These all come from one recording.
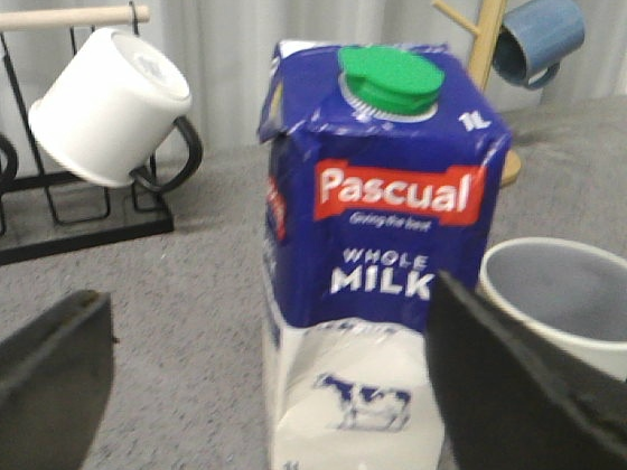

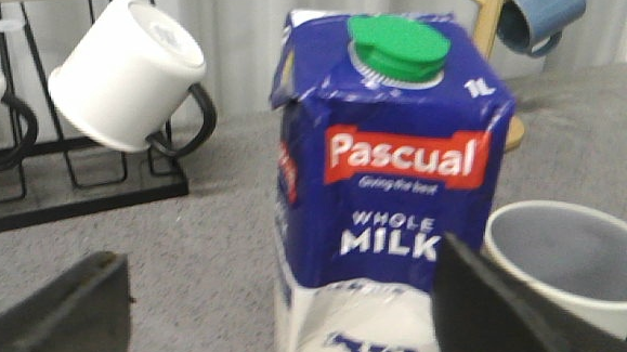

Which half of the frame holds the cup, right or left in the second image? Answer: Left.
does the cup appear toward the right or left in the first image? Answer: Left.
